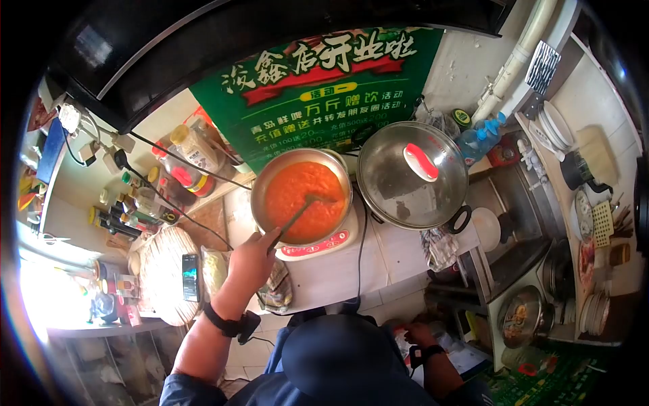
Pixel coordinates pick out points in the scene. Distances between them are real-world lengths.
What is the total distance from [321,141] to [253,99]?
12.02 inches

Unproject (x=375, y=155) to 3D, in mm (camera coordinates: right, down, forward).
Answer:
(122, -144, 592)

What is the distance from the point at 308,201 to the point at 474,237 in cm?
60.7

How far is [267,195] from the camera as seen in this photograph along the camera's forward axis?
2.071 feet

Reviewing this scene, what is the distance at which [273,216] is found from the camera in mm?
605

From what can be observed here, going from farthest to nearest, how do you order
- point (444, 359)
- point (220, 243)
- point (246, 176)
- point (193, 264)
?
1. point (246, 176)
2. point (220, 243)
3. point (193, 264)
4. point (444, 359)

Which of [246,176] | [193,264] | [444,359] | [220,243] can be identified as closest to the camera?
[444,359]

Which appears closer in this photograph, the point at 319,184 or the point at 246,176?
the point at 319,184

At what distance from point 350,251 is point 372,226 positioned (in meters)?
0.11

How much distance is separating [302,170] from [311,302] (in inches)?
16.79

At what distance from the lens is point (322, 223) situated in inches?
23.76

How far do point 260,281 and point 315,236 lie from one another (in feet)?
0.85

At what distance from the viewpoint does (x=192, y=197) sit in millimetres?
689

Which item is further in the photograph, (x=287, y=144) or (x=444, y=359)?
(x=287, y=144)

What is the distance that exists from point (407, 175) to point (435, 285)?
0.93 metres

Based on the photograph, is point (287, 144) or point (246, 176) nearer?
point (287, 144)

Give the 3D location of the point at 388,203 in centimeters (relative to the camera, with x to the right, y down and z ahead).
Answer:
(20.2, -0.5, 75.1)

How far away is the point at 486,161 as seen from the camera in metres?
0.72

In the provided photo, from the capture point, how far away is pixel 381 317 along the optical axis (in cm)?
133.3

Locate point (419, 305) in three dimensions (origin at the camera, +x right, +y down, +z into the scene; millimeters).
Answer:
(595, 698, 1248)

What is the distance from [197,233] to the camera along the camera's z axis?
27.51 inches

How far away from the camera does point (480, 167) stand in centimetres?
73.6

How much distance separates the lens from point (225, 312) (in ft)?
0.94
